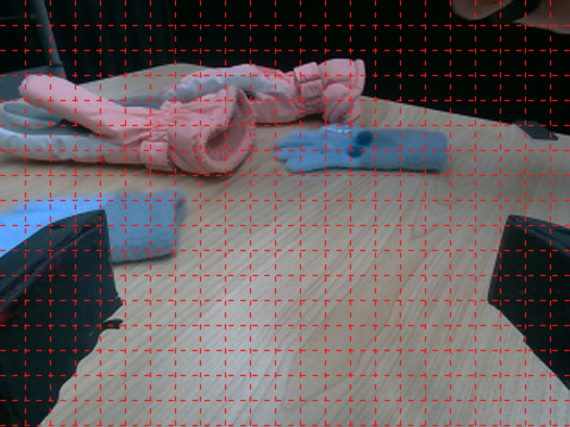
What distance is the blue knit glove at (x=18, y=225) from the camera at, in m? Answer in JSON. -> {"estimate_m": 0.212}
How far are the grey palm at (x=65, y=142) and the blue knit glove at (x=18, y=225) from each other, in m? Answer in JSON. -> {"estimate_m": 0.088}
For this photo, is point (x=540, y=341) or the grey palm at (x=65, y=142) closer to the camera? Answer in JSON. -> {"estimate": "point (x=540, y=341)"}
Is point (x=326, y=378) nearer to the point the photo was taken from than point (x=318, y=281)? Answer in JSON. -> {"estimate": true}
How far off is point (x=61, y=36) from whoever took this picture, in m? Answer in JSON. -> {"estimate_m": 0.906}
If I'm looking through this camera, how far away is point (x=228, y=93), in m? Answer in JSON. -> {"estimate_m": 0.292}
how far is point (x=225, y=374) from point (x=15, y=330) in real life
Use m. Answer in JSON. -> {"estimate_m": 0.099}
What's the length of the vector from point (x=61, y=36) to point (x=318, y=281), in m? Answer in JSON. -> {"estimate_m": 1.020}
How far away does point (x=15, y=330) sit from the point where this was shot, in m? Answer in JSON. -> {"estimate_m": 0.059}
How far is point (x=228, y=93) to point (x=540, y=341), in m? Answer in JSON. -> {"estimate_m": 0.262}
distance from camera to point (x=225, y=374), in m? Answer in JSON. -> {"estimate_m": 0.146}
